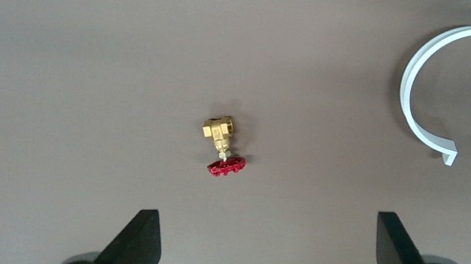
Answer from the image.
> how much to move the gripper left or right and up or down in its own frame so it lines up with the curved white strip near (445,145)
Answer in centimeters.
20.9 cm to the right and 3.4 cm down
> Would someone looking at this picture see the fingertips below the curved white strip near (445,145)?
yep
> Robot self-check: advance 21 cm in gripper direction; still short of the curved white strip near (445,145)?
yep
